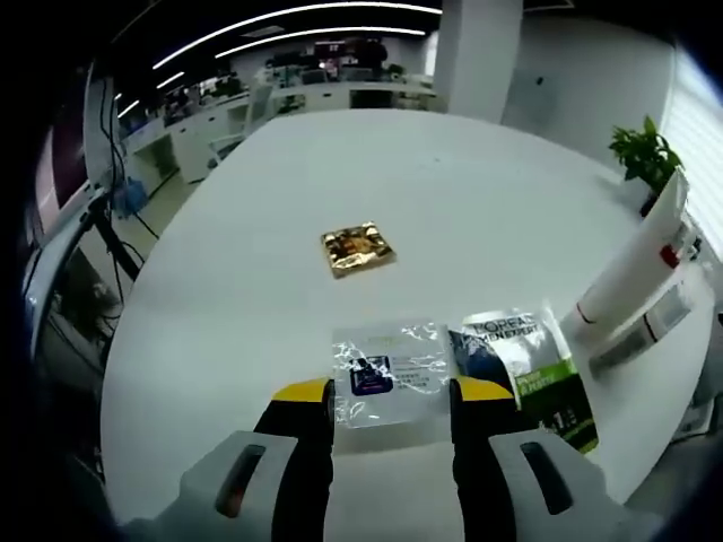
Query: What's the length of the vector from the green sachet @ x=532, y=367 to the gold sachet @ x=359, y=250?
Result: 19.5cm.
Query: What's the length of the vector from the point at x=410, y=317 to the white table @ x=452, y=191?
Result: 23.0cm.
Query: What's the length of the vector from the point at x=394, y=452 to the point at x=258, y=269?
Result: 20.5cm.
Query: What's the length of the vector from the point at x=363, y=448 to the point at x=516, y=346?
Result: 14.3cm.
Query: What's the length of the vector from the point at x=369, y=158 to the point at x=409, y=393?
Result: 40.2cm.
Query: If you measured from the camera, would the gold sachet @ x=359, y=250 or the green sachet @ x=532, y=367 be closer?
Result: The green sachet.
